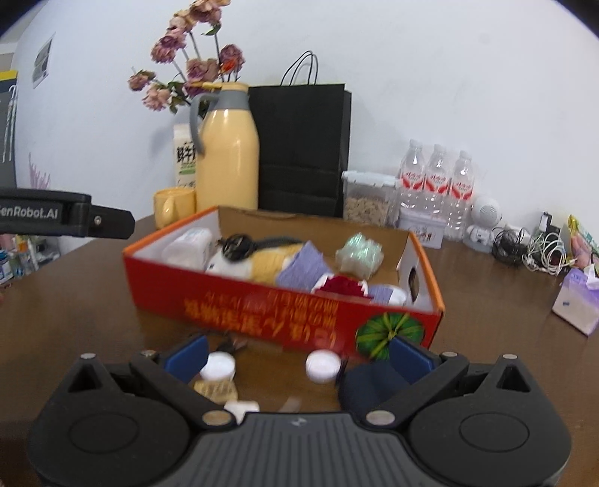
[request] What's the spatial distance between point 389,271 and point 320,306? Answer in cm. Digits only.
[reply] 24.1
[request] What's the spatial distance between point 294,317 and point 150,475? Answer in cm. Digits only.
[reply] 20.4
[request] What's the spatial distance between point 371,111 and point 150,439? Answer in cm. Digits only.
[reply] 72.8
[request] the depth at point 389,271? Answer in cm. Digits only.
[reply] 42.8
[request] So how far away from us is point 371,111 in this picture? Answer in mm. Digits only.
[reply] 594
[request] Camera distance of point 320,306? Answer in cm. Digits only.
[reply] 22.4
